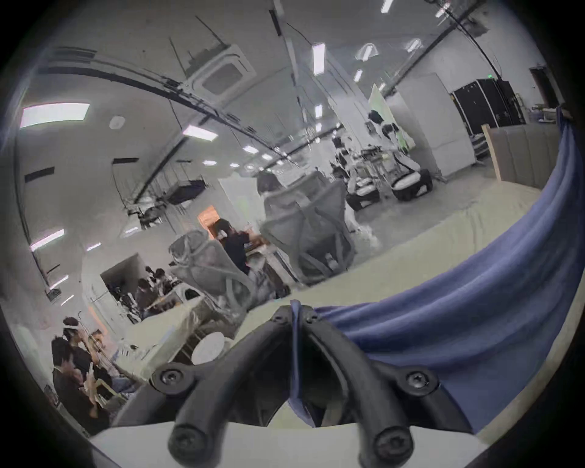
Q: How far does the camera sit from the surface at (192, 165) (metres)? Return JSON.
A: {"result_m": 6.392}
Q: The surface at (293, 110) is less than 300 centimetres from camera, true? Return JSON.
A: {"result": false}
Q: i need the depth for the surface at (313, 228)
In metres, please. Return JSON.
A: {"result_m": 0.921}
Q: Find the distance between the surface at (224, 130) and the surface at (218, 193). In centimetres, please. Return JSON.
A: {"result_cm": 250.3}
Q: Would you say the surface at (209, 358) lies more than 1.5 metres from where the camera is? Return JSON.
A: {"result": false}
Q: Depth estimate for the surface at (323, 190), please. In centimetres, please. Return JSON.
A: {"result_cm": 84.3}
